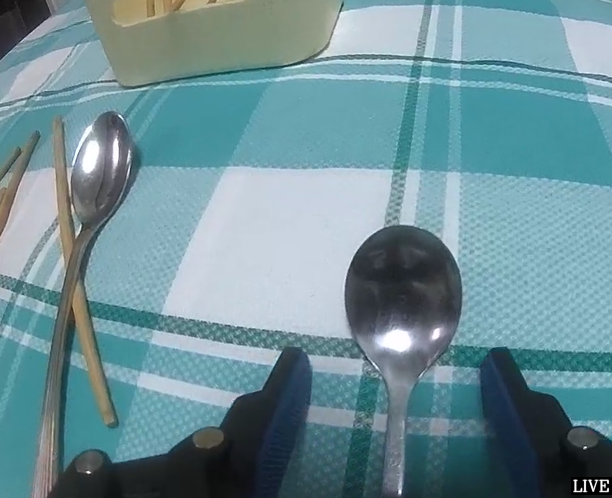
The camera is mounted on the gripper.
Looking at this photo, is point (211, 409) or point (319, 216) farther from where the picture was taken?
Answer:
Point (319, 216), it's more distant.
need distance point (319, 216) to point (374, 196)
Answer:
It comes to 0.023m.
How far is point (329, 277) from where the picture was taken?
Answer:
It's roughly 0.144m from the lens.
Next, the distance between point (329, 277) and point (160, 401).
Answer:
Best guess: 0.072m.
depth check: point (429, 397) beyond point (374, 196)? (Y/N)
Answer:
N
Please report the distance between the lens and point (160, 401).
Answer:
Roughly 0.129m.
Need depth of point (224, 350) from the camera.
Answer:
Point (224, 350) sits about 0.135m away.
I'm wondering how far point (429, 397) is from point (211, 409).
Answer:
It's about 0.067m.
